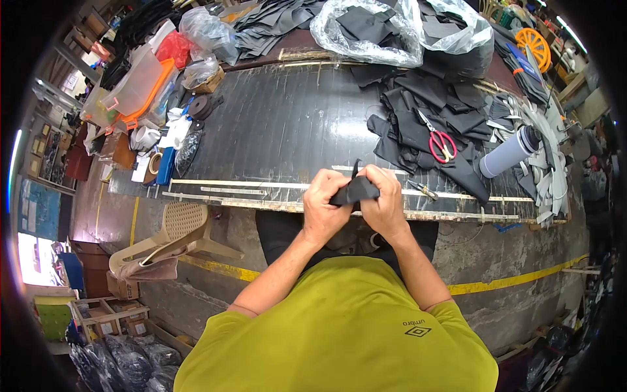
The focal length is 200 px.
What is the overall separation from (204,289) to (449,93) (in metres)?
1.948

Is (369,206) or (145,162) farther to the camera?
(145,162)

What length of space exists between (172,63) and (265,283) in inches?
37.95

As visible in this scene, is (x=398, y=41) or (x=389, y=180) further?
(x=398, y=41)

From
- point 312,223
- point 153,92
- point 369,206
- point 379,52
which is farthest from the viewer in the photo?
point 153,92

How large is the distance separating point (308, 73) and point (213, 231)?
4.255ft

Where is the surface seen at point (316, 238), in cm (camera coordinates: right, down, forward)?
(-0.4, 6.9, 36.5)

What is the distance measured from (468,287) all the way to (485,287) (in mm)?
164

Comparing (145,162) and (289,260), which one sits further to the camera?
(145,162)

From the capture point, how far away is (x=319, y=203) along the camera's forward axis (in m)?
0.337

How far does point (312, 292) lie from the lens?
32.0 centimetres

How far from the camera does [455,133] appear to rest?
509 mm

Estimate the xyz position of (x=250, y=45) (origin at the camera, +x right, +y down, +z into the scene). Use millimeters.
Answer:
(-296, -685, 648)

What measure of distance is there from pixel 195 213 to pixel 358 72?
3.415ft

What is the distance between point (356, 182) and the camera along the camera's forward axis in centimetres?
32.0

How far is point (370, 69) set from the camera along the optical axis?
24.69 inches

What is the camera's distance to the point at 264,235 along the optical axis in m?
0.676

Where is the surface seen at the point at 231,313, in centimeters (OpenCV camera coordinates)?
(-15.8, 20.6, 30.1)

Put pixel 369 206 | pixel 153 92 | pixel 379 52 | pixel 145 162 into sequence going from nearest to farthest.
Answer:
pixel 369 206 < pixel 379 52 < pixel 153 92 < pixel 145 162

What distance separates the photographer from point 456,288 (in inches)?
42.12

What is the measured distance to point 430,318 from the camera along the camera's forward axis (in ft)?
0.755

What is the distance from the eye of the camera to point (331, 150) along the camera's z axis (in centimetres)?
57.2

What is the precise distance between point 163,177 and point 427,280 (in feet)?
2.892
